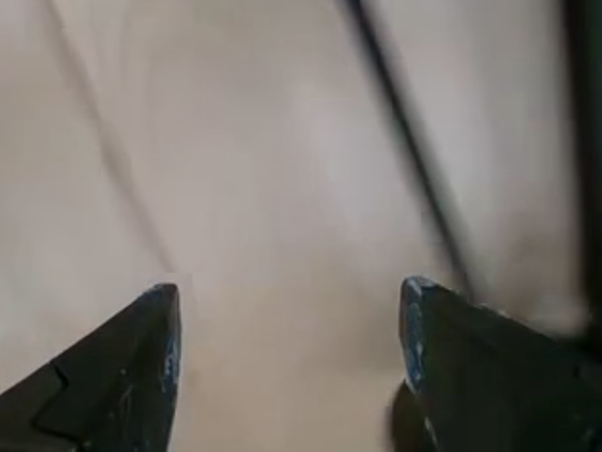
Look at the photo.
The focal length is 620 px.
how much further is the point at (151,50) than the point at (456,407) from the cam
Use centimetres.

5.1

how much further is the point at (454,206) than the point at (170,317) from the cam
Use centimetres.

7.6

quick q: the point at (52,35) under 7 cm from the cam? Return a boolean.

False

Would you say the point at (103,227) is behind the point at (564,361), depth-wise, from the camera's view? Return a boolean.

True

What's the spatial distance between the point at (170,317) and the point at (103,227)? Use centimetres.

8.2

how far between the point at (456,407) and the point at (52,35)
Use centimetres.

11.6

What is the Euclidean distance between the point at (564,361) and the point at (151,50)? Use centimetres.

10.8

